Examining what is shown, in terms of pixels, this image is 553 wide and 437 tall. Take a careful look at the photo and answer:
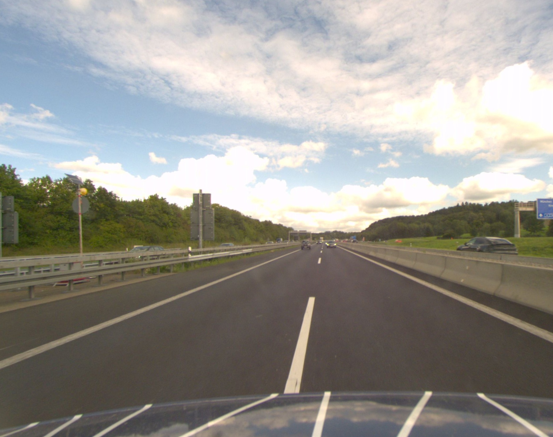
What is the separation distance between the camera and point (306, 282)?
11.6 meters

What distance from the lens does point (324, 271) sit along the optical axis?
14994 mm

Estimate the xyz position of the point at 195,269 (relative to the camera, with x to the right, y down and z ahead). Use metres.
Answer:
(-5.00, 3.41, 20.57)

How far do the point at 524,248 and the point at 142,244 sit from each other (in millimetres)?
64053

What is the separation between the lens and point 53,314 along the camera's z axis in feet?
27.8

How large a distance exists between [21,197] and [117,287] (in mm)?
46223

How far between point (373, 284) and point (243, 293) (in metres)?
4.51

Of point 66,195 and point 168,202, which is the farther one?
point 168,202

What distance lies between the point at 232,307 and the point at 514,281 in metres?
6.87

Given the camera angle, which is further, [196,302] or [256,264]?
[256,264]

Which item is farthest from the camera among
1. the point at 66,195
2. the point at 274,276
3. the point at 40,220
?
the point at 66,195

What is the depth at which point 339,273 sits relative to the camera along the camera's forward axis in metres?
14.2

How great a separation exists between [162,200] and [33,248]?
31.7 m

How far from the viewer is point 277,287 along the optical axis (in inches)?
424

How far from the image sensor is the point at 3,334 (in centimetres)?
678

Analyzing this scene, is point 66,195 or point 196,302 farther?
point 66,195

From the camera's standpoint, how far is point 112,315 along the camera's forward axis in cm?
785

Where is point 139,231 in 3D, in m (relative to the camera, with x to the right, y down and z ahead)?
(-26.48, 2.91, 66.17)

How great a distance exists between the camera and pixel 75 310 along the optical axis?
8.72 m

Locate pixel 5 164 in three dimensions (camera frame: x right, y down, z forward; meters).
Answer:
(-36.92, -7.16, 50.13)

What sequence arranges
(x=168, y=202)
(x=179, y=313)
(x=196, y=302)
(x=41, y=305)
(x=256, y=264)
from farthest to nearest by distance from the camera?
1. (x=168, y=202)
2. (x=256, y=264)
3. (x=41, y=305)
4. (x=196, y=302)
5. (x=179, y=313)

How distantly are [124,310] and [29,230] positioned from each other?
48.3 meters

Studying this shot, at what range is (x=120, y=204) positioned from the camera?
62.6 metres
